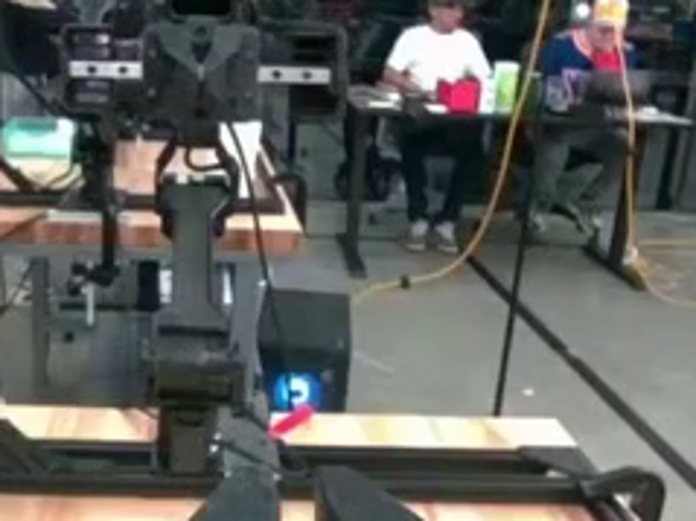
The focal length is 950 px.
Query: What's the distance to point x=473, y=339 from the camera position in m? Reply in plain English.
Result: Point x=473, y=339 sits about 3.6 meters away.
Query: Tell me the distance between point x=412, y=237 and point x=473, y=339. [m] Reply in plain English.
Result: Straight line: 1.1 meters.
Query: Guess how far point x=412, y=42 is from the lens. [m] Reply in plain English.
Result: 4.2 meters or so.
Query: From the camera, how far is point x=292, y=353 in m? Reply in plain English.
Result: Close to 2.3 meters.
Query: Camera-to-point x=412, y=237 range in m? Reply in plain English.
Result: The depth is 4.6 meters.
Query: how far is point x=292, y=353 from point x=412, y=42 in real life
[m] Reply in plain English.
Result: About 2.3 meters.
